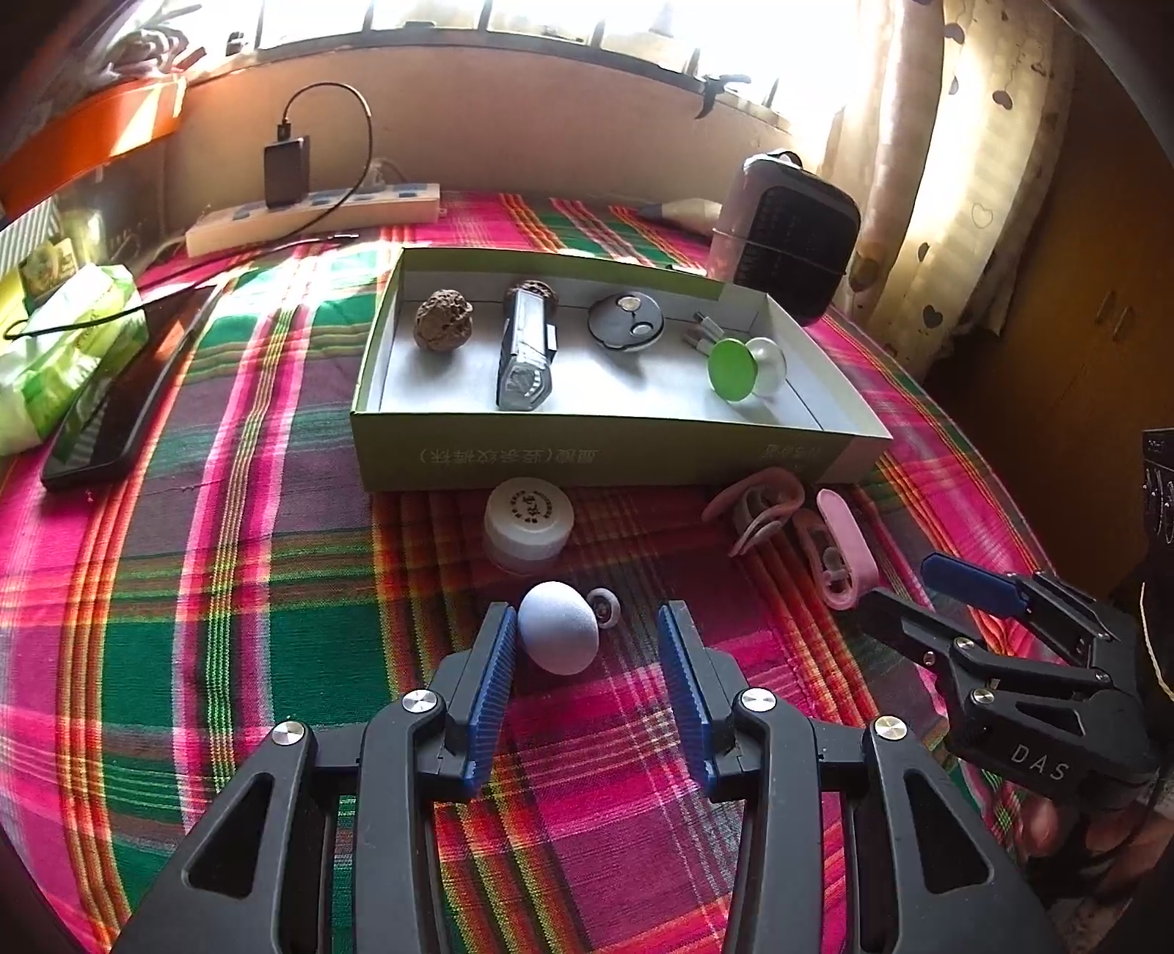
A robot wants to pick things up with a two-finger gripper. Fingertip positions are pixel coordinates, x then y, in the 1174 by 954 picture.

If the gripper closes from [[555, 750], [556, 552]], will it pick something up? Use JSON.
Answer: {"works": false, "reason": "blocked"}

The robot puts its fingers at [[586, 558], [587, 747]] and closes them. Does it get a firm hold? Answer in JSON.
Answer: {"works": false, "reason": "blocked"}

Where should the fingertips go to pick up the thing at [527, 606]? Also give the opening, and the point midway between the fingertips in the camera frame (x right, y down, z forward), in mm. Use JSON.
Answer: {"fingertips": [[448, 619], [655, 665]], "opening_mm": 61, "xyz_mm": [-9, 41, 123]}

